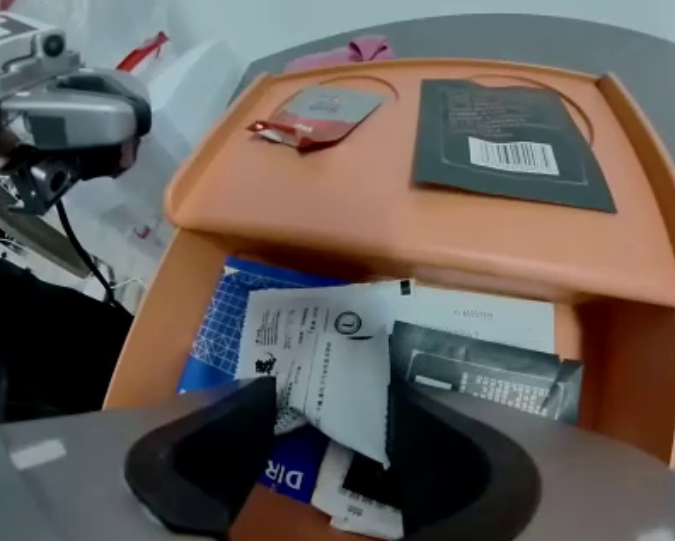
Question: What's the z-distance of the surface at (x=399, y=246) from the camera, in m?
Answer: Around 0.086 m

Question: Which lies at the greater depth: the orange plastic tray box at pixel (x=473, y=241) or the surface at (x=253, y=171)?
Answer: The surface at (x=253, y=171)

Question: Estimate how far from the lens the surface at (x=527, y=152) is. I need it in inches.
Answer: Around 3.2 in

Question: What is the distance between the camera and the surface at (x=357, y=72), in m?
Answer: Around 0.145 m

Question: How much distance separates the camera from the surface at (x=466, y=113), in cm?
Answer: Around 10.0 cm

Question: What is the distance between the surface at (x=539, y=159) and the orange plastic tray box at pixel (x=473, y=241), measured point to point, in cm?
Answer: Around 4.7 cm

